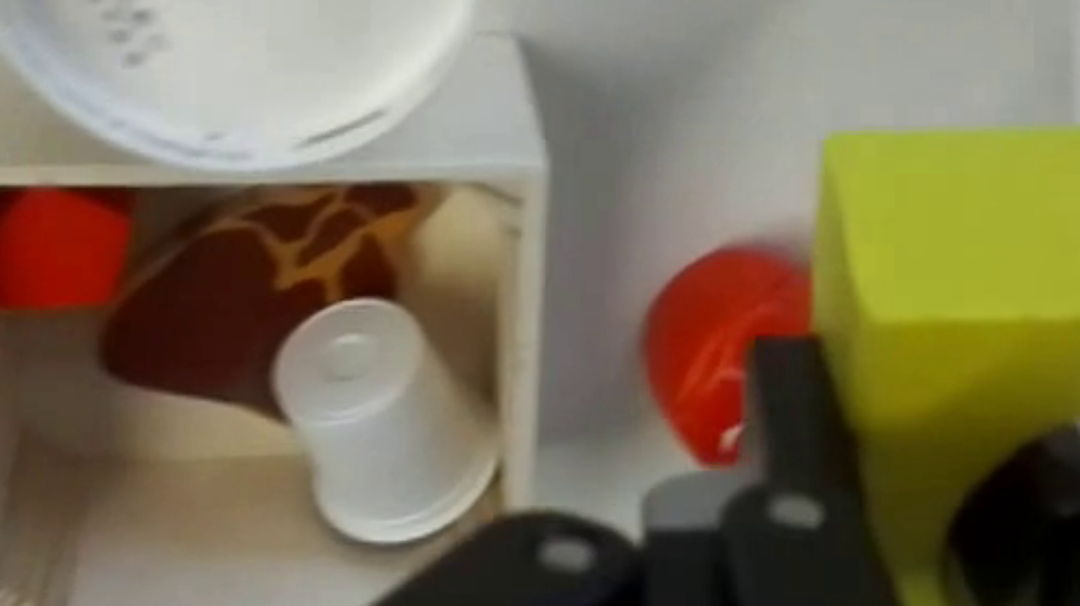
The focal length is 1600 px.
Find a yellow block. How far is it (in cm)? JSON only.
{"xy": [1011, 308], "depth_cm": 13.4}
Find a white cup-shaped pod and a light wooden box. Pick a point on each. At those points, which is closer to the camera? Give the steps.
White cup-shaped pod: pixel (391, 428), depth ≈ 37.7 cm
Light wooden box: pixel (138, 487), depth ≈ 42.1 cm
Comparison: 37.7 < 42.1
Closer: white cup-shaped pod
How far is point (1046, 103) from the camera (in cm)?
41.1
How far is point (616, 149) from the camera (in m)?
0.401
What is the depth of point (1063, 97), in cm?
41.1
